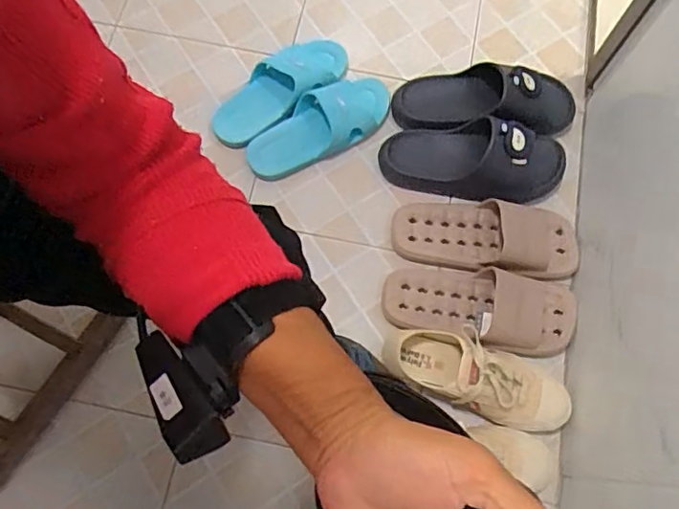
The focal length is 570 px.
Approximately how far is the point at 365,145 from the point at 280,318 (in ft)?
2.166

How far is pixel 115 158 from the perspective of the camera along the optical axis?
0.298 meters

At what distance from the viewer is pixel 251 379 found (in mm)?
295

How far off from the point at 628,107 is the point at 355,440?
2.768 feet

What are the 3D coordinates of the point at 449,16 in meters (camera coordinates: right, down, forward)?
(0.199, -0.427, 1.028)

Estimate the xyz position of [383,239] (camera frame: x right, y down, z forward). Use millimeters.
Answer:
(68, -23, 876)

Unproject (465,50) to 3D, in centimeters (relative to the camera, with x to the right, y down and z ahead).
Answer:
(21.9, -35.6, 99.8)

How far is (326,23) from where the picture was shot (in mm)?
1039

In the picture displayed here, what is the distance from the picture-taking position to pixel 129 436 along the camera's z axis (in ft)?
2.558

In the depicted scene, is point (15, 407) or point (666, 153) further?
point (666, 153)

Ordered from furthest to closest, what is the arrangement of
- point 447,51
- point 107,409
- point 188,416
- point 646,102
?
1. point 447,51
2. point 646,102
3. point 107,409
4. point 188,416

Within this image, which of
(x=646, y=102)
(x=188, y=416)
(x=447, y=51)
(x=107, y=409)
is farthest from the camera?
(x=447, y=51)

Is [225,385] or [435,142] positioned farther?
[435,142]

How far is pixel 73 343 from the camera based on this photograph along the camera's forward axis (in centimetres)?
78.0

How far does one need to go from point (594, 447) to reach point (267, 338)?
1.922ft

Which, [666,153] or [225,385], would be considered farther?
[666,153]

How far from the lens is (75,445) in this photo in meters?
0.771

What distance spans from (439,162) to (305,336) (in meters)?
0.636

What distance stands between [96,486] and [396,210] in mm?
570

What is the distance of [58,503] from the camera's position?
74.3cm

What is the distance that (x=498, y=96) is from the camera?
89.1 centimetres

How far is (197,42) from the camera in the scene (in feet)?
3.412

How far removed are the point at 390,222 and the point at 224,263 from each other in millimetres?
594
